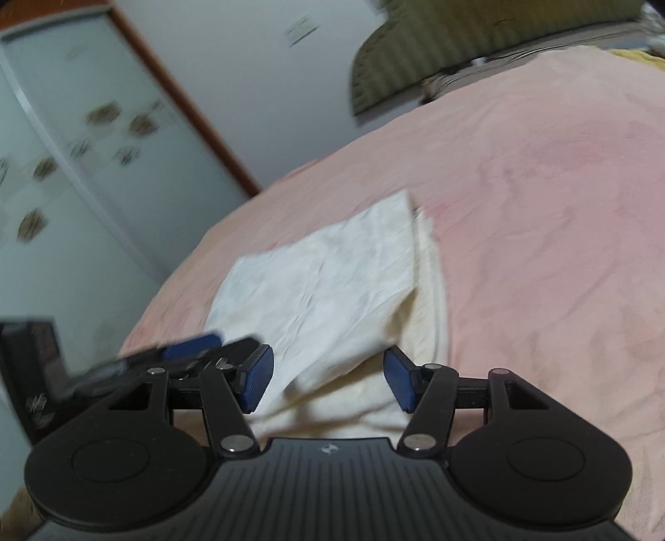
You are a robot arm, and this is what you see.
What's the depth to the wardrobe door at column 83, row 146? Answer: 92.7 cm
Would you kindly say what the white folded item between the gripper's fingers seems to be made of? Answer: It seems to be made of soft fabric.
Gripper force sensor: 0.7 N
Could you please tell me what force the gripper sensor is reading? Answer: The gripper force sensor is reading 0.7 N.
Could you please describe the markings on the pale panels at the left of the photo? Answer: Small brown and grey decorative motifs
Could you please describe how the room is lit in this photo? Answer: Soft, fairly dim indoor light
